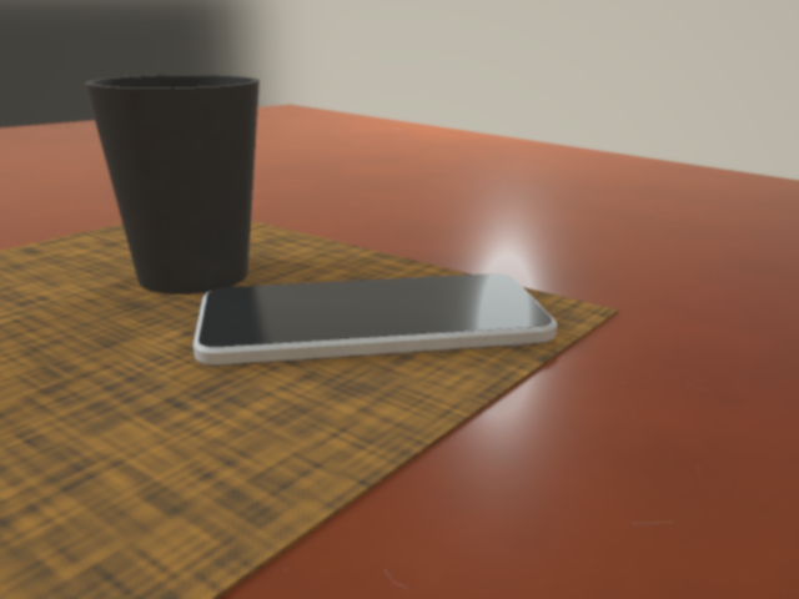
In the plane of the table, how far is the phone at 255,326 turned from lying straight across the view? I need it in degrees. 10 deg
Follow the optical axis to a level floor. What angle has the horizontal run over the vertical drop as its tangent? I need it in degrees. 69 deg
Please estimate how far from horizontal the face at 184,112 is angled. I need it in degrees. 83 deg
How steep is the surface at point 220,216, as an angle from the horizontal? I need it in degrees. 83 deg
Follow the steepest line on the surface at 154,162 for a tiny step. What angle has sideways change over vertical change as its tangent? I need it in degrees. 7 deg
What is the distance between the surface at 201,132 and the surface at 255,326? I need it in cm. 10 centimeters
